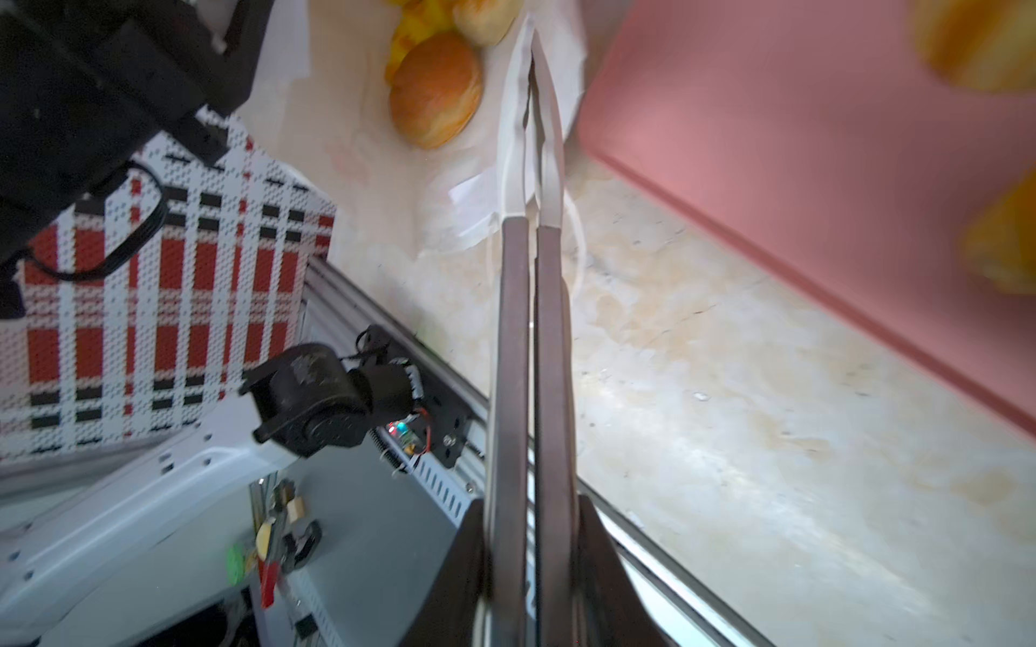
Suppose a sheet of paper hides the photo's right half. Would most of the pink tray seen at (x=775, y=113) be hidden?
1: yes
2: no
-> 1
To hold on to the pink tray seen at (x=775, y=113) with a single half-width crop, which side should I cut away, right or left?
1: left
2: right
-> 1
